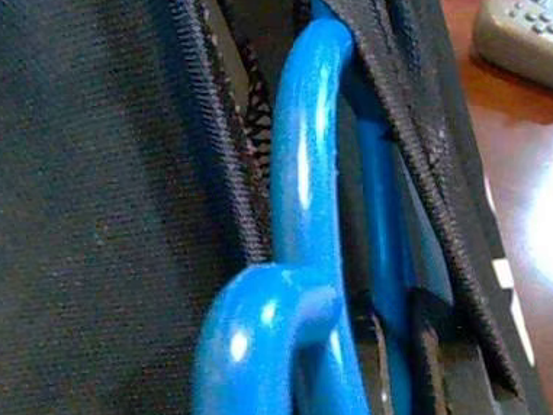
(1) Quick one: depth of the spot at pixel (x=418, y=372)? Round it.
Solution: About 8 cm
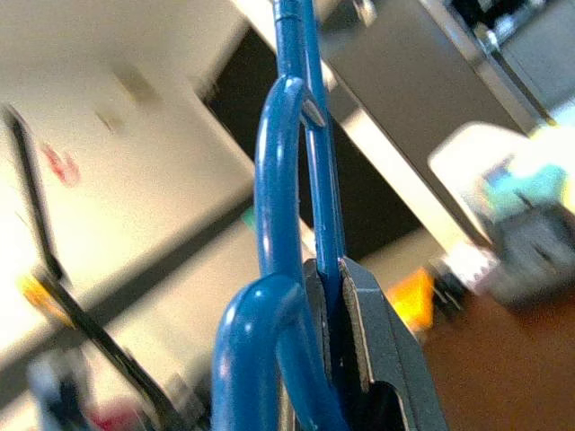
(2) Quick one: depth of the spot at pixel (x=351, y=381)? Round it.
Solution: About 7 cm
